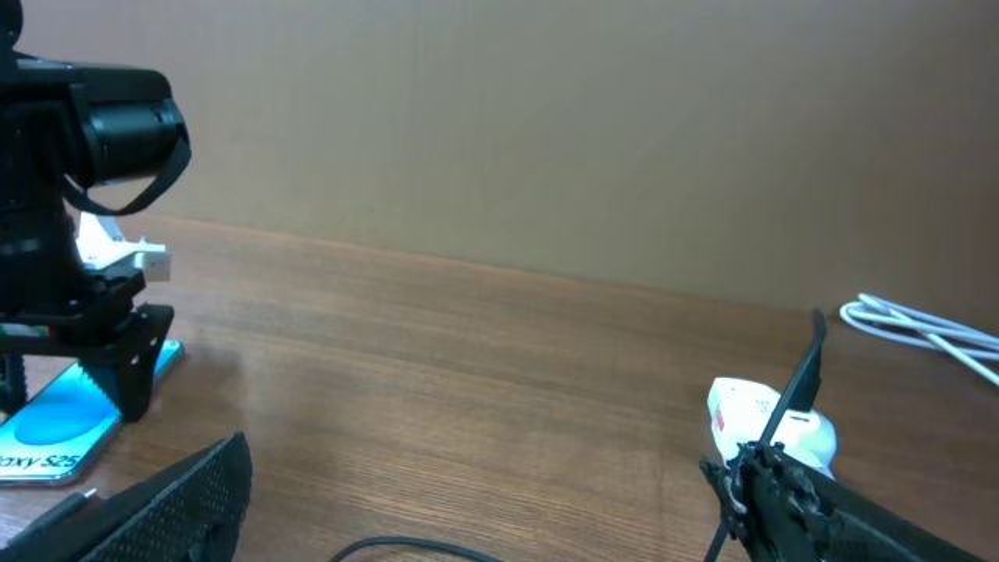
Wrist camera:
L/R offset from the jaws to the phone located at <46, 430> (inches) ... left 11.3
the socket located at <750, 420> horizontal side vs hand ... right
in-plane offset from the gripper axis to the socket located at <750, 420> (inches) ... right 6.6 / down 6.0
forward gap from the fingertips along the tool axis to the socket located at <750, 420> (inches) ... 7.7
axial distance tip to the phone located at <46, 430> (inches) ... 7.0
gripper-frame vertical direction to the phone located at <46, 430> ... down
